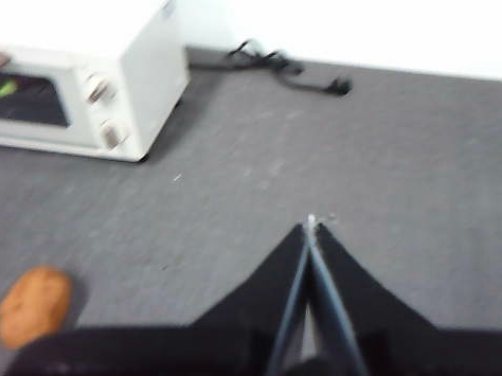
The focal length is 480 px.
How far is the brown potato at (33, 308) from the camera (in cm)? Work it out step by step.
Real size ≈ 6.4 cm
Edges: (9, 292), (60, 326)
Size in the image = √((60 - 9)² + (326 - 292)²) = 61 px
Depth = focal length · real size / size in the image = 480 · 6.4 / 61 = 50.4 cm
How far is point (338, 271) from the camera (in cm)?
9.9
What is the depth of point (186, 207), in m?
0.664
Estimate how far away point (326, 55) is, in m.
0.967
